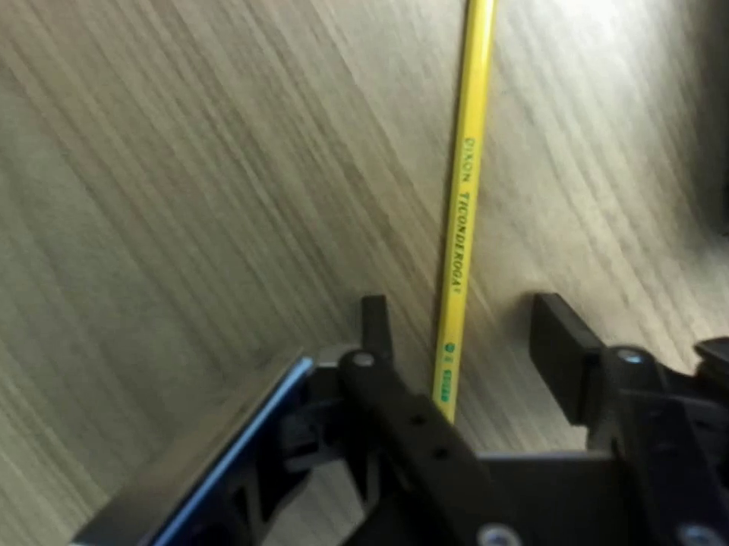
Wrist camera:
The estimated depth of the point at (413,276) from the camera is 7 inches.
A string stretched from the point at (649,85) to the point at (474,188) would measure 2 inches.
The point at (424,382) has a depth from the camera of 7 inches.
In camera coordinates, the point at (698,204) has a depth of 7 inches.
The camera sees the point at (257,188) at a depth of 7 inches.
Seen from the camera, the point at (474,188) lies at a depth of 7 inches.
The distance from the camera to the point at (417,173) is 7 inches.
